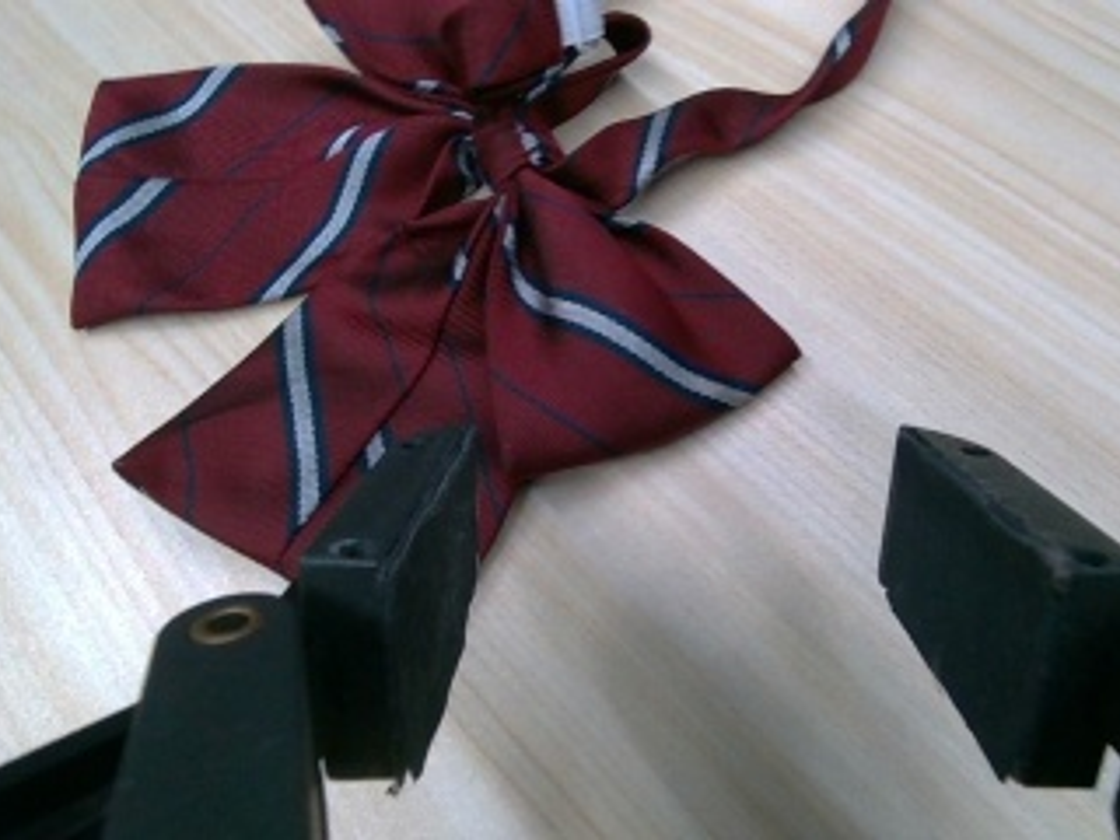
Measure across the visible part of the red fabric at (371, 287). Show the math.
Real size ≈ 13.3 cm
Edges: (75, 287), (736, 287)
Apparent size = 736 − 75 = 661 px
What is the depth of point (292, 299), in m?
0.155
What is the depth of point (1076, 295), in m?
0.147
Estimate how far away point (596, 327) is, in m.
0.133
